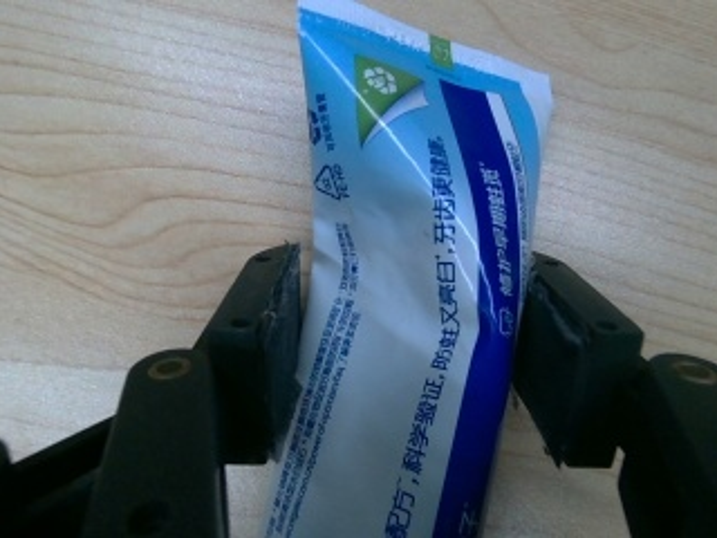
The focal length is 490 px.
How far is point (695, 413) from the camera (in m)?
0.059
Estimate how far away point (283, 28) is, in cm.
11.6
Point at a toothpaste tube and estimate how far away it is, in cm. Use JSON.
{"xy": [426, 113], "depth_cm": 7.8}
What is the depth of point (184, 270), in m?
0.111
